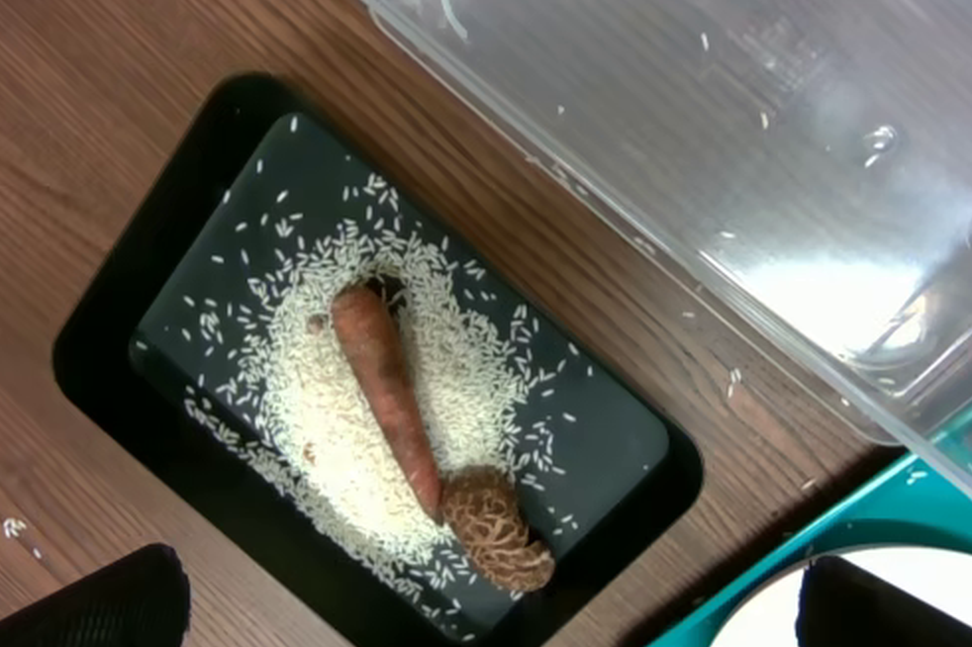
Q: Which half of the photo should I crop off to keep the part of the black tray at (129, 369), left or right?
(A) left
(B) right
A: B
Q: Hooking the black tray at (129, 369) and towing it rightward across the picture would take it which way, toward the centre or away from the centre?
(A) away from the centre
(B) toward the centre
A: B
